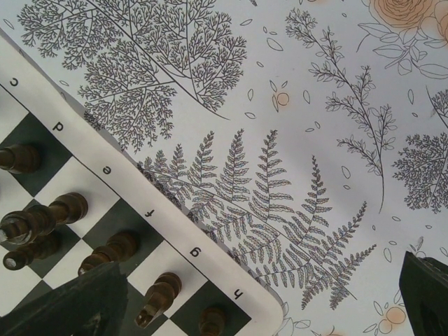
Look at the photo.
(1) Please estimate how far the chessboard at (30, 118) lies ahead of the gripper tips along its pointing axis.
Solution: 9.9 cm
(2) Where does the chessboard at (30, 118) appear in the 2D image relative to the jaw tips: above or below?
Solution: above
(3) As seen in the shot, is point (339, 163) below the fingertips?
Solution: no
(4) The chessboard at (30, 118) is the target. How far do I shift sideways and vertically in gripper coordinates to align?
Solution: 14.5 cm left, 2.3 cm up
